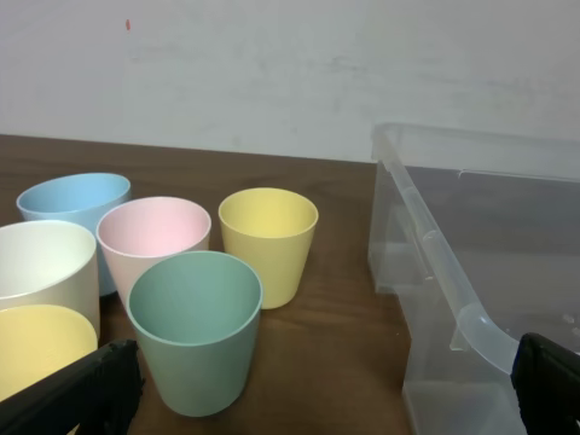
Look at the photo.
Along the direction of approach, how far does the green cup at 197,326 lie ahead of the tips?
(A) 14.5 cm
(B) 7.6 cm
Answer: (A)
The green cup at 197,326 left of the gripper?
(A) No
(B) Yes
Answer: (B)
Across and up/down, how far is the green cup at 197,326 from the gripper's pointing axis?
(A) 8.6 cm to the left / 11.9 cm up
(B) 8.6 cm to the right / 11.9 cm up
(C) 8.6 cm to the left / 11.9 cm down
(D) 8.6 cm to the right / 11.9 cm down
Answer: (C)
